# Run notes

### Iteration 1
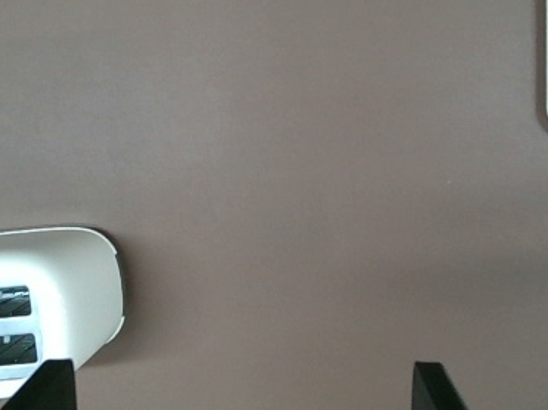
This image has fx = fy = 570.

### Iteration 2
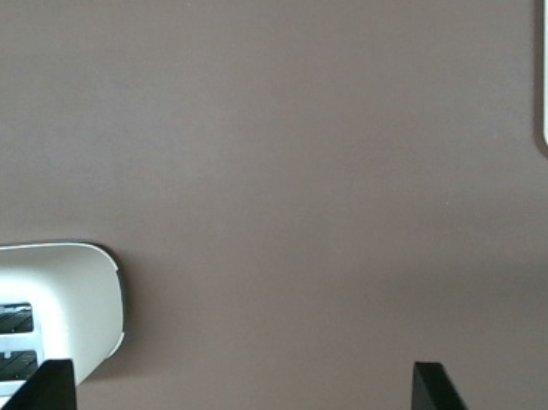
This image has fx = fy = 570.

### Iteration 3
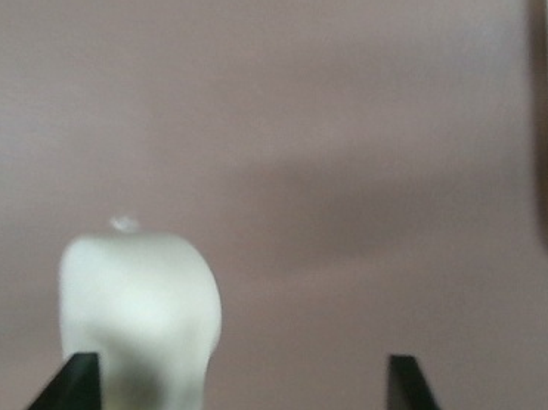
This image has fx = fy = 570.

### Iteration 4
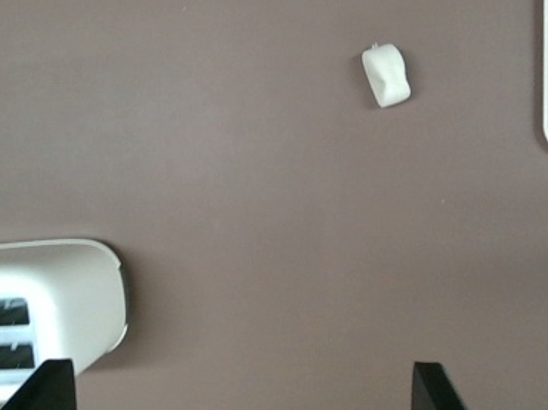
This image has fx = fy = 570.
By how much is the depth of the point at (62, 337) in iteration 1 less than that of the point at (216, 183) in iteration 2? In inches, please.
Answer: 6.0in.
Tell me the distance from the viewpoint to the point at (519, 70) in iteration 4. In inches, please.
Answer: 24.0in.
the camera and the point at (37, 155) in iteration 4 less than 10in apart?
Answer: No.
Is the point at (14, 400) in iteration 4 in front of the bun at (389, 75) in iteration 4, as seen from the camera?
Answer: Yes.
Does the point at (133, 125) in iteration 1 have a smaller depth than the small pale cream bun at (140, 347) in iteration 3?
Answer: No.
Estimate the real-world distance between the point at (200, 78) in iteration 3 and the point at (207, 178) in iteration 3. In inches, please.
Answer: 2.2in.
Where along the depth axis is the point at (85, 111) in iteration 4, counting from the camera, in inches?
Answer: 26.6in.
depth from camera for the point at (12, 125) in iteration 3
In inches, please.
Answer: 12.5in.
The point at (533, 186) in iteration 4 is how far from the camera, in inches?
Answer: 24.3in.
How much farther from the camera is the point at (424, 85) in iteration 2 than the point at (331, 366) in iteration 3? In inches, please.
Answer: 10.9in.
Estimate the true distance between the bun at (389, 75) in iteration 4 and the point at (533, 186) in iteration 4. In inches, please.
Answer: 7.9in.
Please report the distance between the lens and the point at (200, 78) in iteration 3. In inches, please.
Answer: 12.6in.
